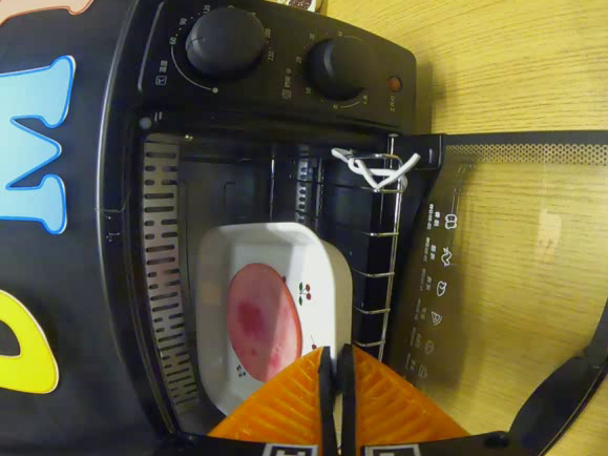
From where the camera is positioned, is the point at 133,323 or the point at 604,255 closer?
the point at 604,255

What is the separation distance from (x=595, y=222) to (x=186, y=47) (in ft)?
0.667

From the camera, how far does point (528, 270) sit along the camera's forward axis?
0.138m

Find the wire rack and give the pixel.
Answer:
[378, 258]

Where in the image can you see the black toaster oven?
[252, 173]

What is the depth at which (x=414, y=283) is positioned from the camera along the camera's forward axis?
19.9 centimetres

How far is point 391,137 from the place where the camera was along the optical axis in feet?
0.589

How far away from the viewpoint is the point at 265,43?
130 mm

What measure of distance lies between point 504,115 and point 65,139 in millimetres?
677

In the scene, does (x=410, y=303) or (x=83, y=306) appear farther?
(x=83, y=306)

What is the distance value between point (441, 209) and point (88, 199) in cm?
59.6

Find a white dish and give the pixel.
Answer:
(319, 272)

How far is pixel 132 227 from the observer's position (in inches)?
5.25

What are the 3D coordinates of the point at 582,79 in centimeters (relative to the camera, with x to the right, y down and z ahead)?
(13.5, -8.4, 10.8)

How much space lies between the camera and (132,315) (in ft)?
0.457

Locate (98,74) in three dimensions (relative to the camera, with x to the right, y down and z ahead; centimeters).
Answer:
(-42.5, -33.6, 51.0)

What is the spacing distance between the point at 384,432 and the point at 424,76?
22.7 cm

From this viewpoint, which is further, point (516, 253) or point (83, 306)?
point (83, 306)

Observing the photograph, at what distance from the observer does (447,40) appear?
17.7 centimetres

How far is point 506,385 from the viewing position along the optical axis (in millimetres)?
139
